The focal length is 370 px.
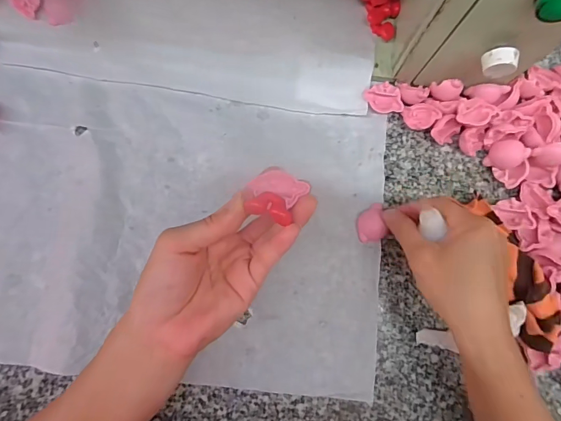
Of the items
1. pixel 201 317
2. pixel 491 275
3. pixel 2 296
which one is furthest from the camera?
pixel 2 296

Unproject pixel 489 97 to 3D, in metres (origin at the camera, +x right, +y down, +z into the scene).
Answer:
(0.200, -0.109, 0.351)

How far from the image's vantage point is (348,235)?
1.133 feet

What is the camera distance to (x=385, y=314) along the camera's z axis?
0.338 metres

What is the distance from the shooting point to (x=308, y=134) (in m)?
0.356

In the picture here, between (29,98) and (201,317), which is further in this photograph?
(29,98)

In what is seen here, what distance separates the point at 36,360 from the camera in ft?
1.025

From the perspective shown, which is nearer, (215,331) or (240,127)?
(215,331)

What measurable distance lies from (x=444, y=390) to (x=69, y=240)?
13.94 inches

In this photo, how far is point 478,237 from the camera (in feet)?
0.884

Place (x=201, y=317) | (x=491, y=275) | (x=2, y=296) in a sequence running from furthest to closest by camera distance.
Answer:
(x=2, y=296) > (x=491, y=275) > (x=201, y=317)

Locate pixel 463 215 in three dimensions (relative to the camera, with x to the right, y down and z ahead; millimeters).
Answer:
(139, 3, 281)

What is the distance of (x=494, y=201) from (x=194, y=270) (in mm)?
288

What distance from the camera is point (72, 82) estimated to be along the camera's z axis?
35.1cm

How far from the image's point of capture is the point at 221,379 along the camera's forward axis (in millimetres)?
324

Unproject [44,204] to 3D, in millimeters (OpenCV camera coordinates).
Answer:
(-218, -6, 337)

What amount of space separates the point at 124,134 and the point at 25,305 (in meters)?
0.174

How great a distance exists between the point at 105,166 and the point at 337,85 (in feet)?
0.760

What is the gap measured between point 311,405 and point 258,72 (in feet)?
1.011

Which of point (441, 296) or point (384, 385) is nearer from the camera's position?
point (441, 296)

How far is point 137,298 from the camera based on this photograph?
0.742ft

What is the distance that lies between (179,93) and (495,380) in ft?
1.139

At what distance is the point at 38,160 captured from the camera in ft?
1.124
